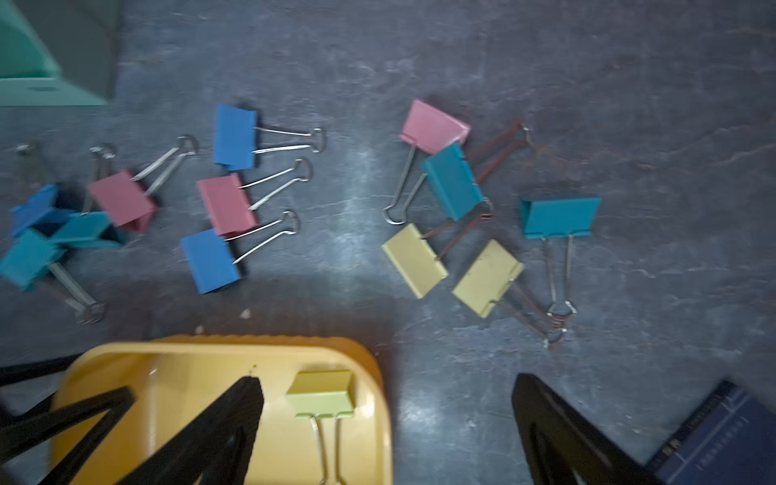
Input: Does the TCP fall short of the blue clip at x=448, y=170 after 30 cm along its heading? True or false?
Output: False.
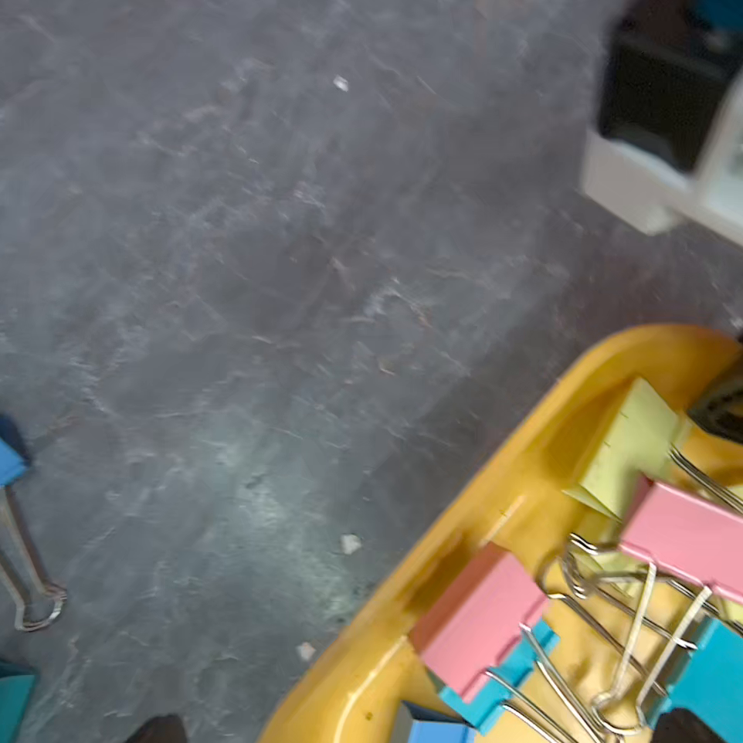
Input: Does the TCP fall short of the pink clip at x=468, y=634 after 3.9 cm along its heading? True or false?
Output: True.
